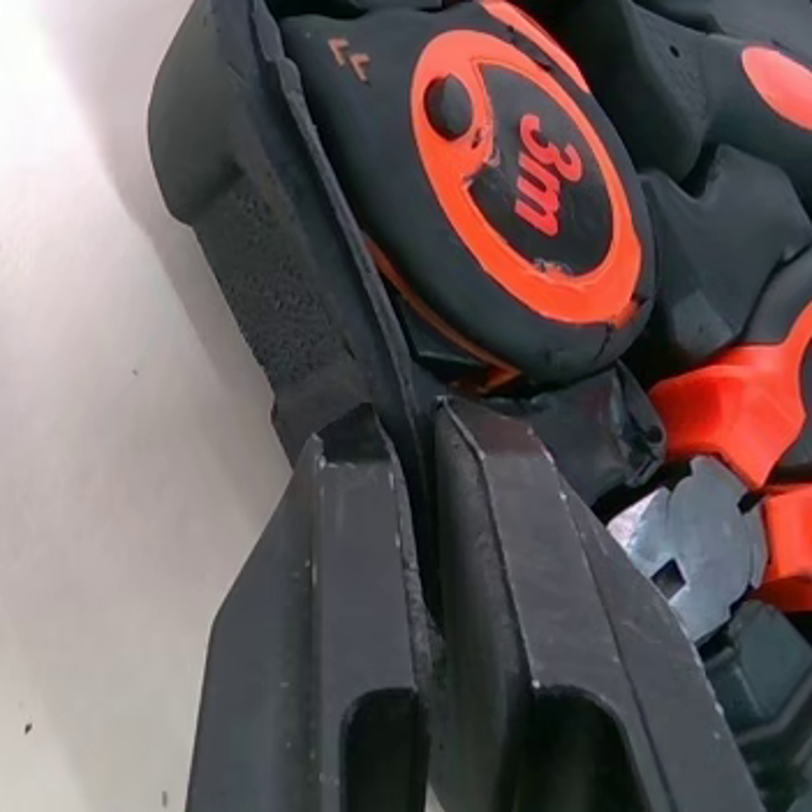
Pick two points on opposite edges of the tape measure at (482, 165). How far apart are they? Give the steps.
Real size ≈ 5.1 cm
Edge pixels: (415, 13), (577, 379)
Apparent size = √((577 − 415)² + (379 − 13)²) = 400 px
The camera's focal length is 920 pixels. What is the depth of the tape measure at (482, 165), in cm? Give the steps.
Depth = focal length × real size ÷ apparent size = 920 × 5.1 ÷ 400 = 11.7 cm
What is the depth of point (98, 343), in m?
0.121
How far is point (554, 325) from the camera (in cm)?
11.2
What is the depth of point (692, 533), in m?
0.126
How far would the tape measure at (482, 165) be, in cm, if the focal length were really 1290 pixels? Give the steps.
Depth = focal length × real size ÷ apparent size = 1290 × 5.1 ÷ 400 = 16.4 cm
